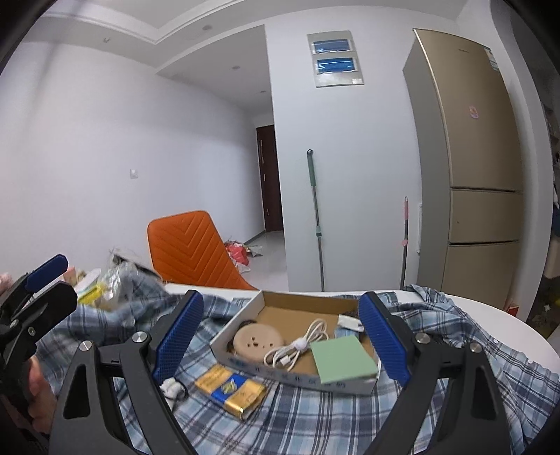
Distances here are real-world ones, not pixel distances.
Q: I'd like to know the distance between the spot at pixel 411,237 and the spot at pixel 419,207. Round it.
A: 8in
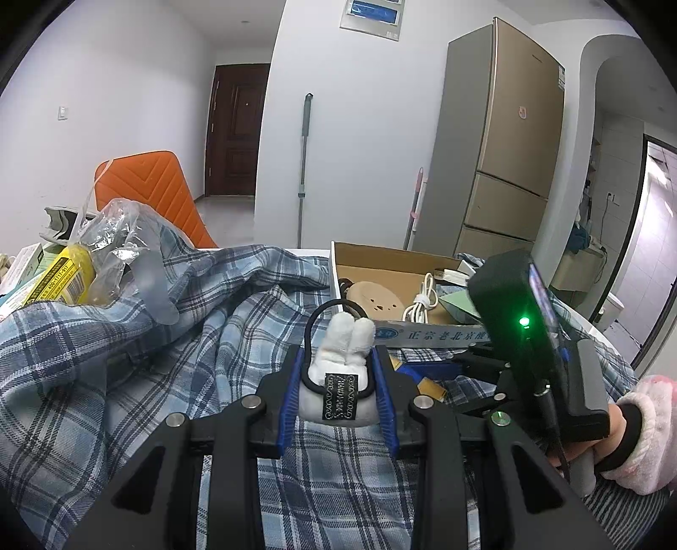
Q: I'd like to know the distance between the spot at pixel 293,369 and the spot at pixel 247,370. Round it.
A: 5in
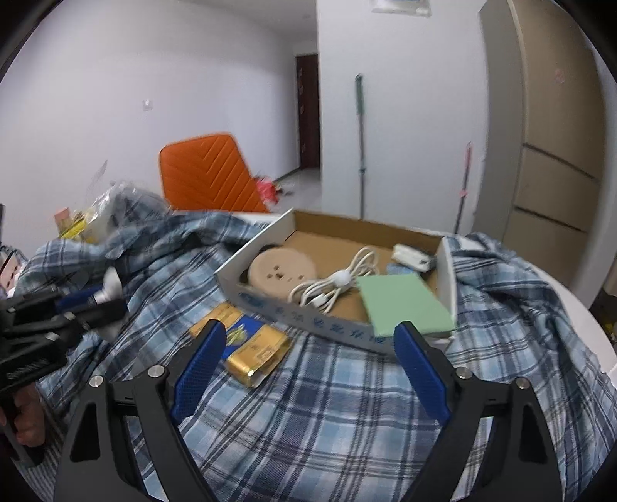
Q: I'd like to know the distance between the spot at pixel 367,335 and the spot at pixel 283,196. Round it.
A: 112in
